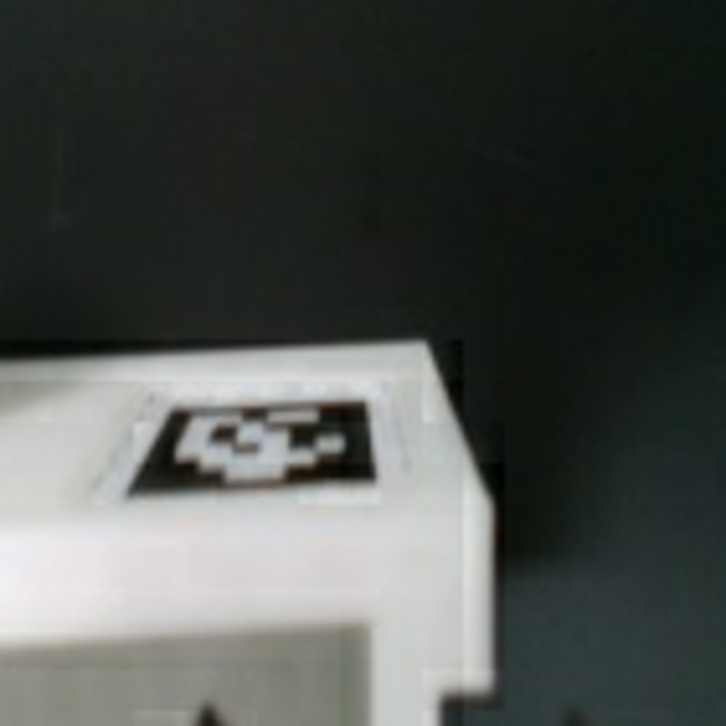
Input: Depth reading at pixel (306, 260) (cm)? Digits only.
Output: 9.9
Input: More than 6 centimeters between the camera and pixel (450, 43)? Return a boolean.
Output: true
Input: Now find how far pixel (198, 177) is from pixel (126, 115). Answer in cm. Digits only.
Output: 0.9
